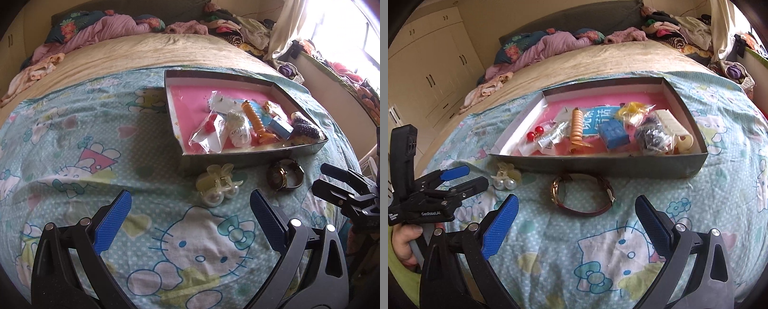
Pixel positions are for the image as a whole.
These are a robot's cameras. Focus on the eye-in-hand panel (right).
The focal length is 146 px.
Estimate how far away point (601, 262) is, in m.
0.11
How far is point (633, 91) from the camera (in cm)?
28.5
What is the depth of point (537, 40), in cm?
112.2
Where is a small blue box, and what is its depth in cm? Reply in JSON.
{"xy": [614, 136], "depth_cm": 17.2}
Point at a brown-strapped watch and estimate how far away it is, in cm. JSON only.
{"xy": [583, 197], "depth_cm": 16.9}
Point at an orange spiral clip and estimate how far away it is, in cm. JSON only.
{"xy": [576, 128], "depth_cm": 20.9}
